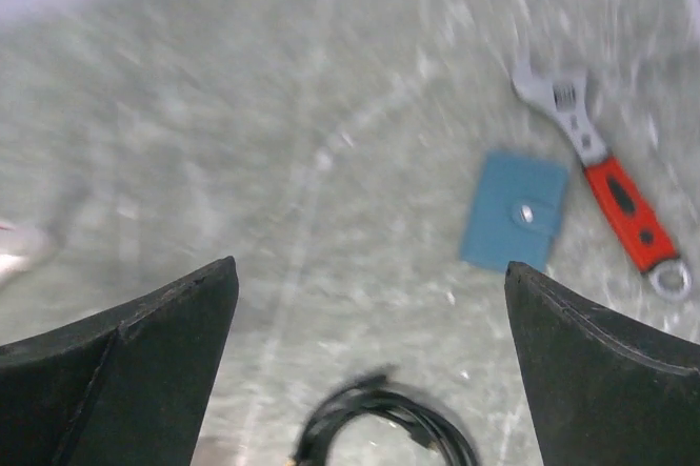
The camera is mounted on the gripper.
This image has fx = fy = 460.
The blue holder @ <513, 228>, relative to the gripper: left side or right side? Right
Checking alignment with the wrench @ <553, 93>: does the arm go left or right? Right
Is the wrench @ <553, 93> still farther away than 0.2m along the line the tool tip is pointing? Yes
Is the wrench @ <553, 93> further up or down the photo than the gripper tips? Up
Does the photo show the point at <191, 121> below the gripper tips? No
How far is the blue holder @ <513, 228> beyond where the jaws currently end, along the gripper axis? About 0.175m
